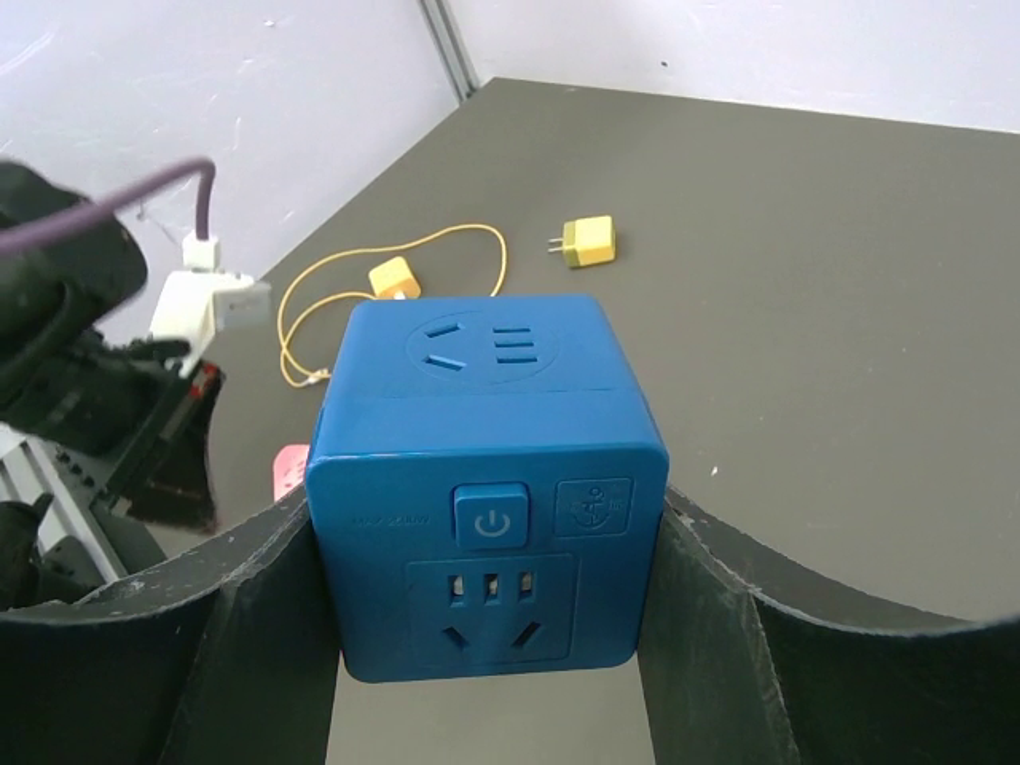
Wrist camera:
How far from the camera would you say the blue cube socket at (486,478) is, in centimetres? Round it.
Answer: It's roughly 10 cm from the lens.
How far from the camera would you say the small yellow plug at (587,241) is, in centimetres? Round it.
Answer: It's roughly 56 cm from the lens.
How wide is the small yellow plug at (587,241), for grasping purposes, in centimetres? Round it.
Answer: Probably around 5 cm.
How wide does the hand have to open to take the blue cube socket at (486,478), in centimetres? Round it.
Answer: 6 cm wide.
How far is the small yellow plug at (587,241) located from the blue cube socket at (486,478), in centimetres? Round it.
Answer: Estimated: 49 cm.
